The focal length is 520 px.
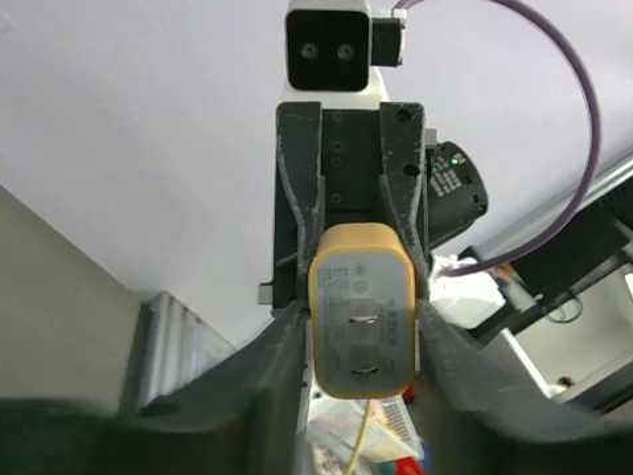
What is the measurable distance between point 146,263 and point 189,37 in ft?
1.10

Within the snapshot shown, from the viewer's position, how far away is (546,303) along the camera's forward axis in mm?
946

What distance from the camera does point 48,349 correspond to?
0.55 m

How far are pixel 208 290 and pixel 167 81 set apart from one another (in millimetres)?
330

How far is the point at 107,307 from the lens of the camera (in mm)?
682

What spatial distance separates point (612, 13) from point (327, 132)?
698mm

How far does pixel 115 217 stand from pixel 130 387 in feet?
0.81

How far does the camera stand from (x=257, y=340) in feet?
0.36

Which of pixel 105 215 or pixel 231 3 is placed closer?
pixel 231 3

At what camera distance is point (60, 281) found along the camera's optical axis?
634 mm

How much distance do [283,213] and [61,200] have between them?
1.926 feet

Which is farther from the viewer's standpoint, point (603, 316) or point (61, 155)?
point (603, 316)

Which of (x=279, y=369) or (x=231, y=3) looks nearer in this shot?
(x=279, y=369)

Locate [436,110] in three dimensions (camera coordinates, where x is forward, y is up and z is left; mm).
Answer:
(745, 185, -176)

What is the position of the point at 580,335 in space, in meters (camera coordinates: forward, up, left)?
(4.111, -0.815, -2.199)

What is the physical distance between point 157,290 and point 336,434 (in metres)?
0.45

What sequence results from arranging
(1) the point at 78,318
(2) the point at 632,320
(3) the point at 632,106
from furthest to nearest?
1. (2) the point at 632,320
2. (3) the point at 632,106
3. (1) the point at 78,318

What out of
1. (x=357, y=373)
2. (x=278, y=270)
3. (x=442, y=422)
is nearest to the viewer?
(x=442, y=422)

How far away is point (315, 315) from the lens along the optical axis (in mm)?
137

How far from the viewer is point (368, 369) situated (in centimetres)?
13.6

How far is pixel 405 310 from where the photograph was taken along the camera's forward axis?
0.14 meters

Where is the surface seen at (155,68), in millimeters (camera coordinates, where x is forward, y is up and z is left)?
(663, 212, 201)

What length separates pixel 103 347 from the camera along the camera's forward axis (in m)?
0.63
